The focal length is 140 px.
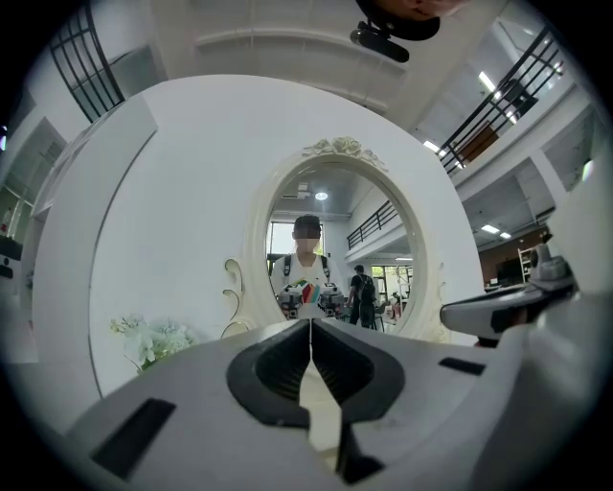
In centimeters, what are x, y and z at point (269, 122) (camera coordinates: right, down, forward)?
(-15.6, -49.7, 45.8)

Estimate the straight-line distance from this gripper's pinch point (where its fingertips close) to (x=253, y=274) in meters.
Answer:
0.203

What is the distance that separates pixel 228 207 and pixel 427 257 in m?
0.567

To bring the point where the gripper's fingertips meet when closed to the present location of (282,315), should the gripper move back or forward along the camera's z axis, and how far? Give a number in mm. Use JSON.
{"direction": "forward", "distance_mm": 162}

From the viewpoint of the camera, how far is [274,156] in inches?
15.58

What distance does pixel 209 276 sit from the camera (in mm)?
271

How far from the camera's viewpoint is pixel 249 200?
33.6cm

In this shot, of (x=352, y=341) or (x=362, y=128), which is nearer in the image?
(x=352, y=341)

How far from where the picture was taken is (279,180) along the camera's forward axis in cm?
34.7

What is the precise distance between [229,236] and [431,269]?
54.9cm

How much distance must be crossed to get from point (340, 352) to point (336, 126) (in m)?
0.744

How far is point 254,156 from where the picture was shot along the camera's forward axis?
0.389 meters

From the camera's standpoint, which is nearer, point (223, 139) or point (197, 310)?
point (197, 310)

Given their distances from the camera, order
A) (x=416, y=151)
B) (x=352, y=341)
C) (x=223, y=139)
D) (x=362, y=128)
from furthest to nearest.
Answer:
(x=416, y=151) → (x=362, y=128) → (x=223, y=139) → (x=352, y=341)

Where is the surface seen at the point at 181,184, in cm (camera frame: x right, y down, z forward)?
(-38.7, -19.0, 33.4)

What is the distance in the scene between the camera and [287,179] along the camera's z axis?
14.46 inches

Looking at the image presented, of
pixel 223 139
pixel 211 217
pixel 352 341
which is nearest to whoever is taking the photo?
pixel 352 341

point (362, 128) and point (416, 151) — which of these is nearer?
point (362, 128)

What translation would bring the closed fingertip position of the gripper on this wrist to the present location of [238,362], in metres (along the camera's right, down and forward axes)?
(-0.038, -0.003, -0.061)

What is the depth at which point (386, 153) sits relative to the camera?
0.511 metres

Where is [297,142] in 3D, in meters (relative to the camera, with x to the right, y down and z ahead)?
(-0.039, -0.357, 0.428)

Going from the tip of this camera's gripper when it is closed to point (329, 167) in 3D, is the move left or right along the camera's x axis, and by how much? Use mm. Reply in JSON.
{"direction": "right", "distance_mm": 62}

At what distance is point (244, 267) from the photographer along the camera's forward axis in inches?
10.83

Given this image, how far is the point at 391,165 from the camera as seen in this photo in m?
0.481

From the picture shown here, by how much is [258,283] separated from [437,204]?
2.389 feet

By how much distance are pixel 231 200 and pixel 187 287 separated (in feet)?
0.759

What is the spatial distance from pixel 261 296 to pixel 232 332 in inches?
3.75
